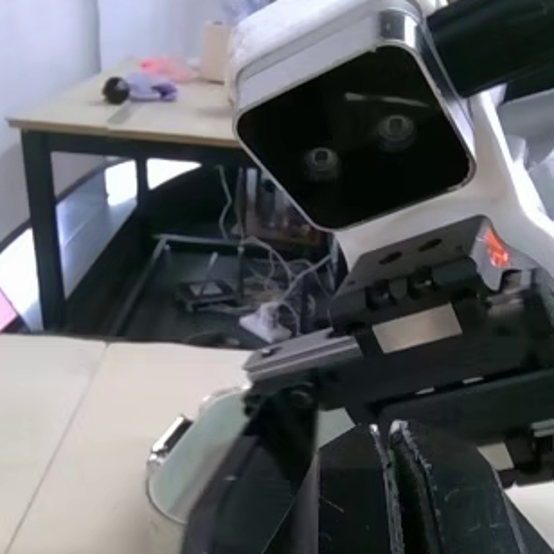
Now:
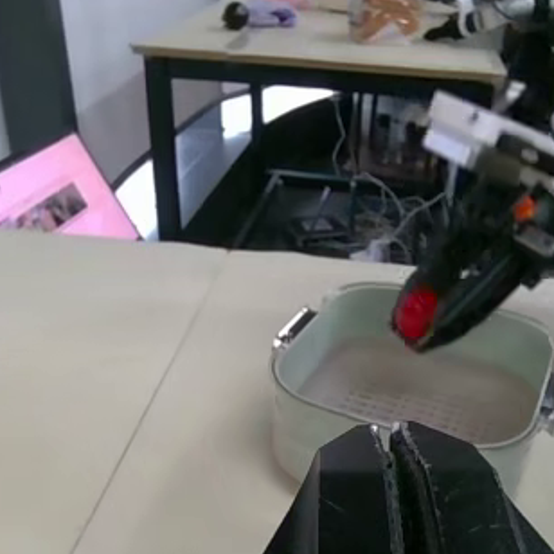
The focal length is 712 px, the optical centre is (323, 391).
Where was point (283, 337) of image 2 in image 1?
[158, 451]
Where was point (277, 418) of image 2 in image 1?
[155, 536]
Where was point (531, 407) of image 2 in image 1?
hidden
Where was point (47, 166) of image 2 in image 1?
out of view
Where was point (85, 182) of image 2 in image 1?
out of view
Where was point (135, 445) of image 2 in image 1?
out of view
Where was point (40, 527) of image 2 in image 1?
out of view
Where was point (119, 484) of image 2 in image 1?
out of view
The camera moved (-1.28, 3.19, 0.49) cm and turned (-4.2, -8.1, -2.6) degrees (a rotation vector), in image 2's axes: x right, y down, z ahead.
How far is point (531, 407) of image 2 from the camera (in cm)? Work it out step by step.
Match in image 1: hidden, so can't triangulate
Depth: about 40.5 cm
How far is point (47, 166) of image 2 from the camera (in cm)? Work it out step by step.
Match in image 1: out of view, so can't triangulate
Depth: about 99.0 cm
